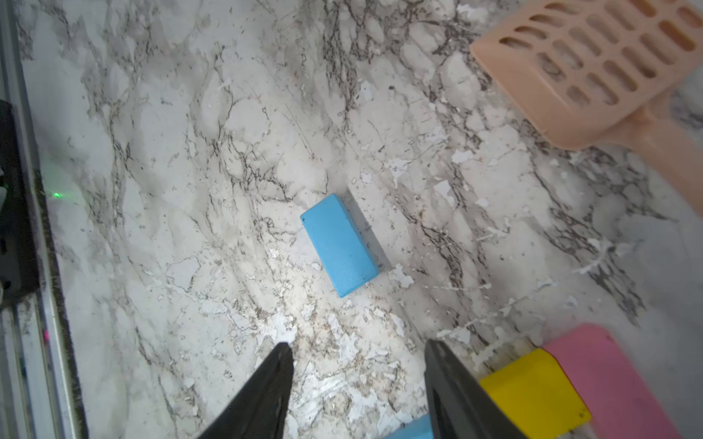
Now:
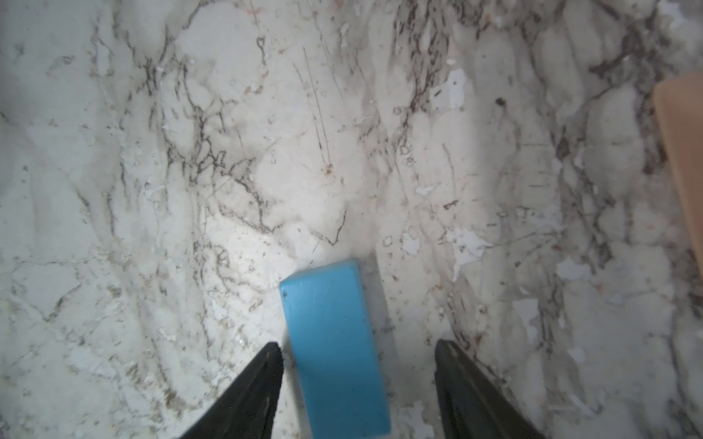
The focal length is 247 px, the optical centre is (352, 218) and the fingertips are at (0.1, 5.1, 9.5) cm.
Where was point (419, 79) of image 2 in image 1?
[346, 94]
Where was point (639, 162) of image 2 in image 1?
[477, 86]
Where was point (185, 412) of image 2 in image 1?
[269, 318]
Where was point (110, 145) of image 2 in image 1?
[202, 188]
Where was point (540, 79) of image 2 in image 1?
[408, 68]
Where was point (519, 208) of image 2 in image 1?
[419, 136]
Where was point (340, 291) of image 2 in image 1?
[329, 207]
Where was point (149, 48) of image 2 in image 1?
[212, 134]
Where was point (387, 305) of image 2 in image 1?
[364, 215]
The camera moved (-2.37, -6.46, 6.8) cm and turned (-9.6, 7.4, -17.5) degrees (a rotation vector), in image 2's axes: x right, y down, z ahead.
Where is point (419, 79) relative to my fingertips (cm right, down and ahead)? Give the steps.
Match in image 1: (346, 94)
Lens distortion: small, but non-square pixels can throw off triangulation
Depth ≈ 10.1 cm
Right of the camera ≈ 2.7 cm
Down from the camera ≈ -5.3 cm
From the fingertips = (right, down, depth) − fingertips = (2.7, -5.3, 10.1) − (0.1, 5.1, 9.5) = (2.6, -10.4, 0.6) cm
Between the fingers? no
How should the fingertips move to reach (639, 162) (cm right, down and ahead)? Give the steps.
Match in image 1: (477, 86)
Lens distortion: small
Without the rotation = (477, 86) rotated by (9.6, -7.4, 17.5) degrees = (489, 82)
Shift in x = 489 − 639 = -150 px
Pixels from centre = 489 − 352 = 137 px
Depth = (focal length × move right − pixels from centre × move ahead) ÷ shift = (247 × (-2.37) − 137 × 6.8) ÷ (-150) = (-585.39 − 931.6) ÷ (-150) = -1516.99 ÷ (-150) = 10.1 cm
Right of the camera ≈ 11.8 cm
Down from the camera ≈ -2.1 cm
From the fingertips = (right, down, depth) − fingertips = (11.8, -2.1, 10.1) − (0.1, 5.1, 9.5) = (11.7, -7.2, 0.6) cm
Between the fingers? no
